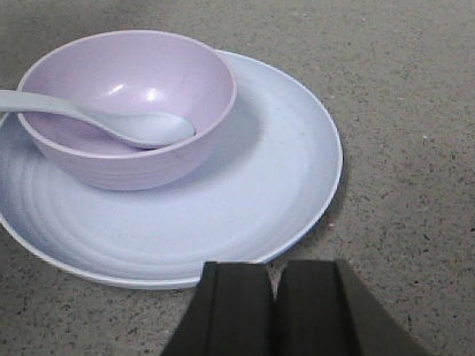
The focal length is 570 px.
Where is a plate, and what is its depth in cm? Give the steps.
Pixel: (245, 206)
Edges: (5, 227), (336, 131)
Size in pixels = sqrt((336 - 5)^2 + (227 - 131)^2) = 345 px
Actual size ≈ 20.5 cm
Depth = focal length * actual size / size in pixels = 570 * 20.5 / 345 = 33.9 cm
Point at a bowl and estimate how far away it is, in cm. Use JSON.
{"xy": [128, 72], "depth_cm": 40.2}
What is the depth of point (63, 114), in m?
0.335
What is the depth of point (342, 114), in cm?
44.0
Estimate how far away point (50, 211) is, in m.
0.335
